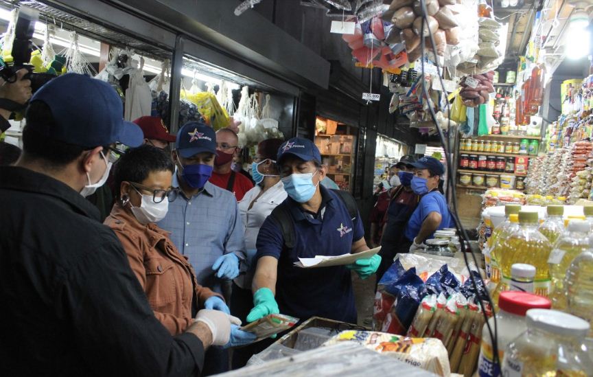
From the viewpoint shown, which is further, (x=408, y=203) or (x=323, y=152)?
(x=323, y=152)

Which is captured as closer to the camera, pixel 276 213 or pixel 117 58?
pixel 276 213

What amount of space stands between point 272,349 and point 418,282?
558 mm

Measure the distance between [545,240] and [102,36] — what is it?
120 inches

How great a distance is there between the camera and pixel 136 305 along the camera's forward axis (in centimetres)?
105

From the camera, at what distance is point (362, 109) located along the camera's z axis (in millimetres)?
9289

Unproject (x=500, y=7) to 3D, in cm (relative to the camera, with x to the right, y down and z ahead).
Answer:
(250, -222, 536)

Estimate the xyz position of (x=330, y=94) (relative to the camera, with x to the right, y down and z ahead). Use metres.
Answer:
(0.56, -1.54, 7.17)

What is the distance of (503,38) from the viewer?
4.10 m

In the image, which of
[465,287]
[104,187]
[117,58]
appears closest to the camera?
[465,287]

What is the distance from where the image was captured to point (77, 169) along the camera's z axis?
1123 mm

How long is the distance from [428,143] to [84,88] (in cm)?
1833

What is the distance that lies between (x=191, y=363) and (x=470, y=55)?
2645 mm

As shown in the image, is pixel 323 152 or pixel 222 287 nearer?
pixel 222 287

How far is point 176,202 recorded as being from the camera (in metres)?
2.32

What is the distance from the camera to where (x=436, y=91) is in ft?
12.6

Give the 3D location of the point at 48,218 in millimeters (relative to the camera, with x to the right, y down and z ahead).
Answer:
(-554, 66, 976)

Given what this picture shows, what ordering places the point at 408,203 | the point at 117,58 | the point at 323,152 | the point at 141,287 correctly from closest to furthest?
1. the point at 141,287
2. the point at 117,58
3. the point at 408,203
4. the point at 323,152

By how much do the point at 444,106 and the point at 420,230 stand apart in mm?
1198

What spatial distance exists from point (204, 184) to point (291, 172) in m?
0.49

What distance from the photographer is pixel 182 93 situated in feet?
12.8

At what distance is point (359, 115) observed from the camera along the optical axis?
362 inches

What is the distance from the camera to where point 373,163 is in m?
10.3
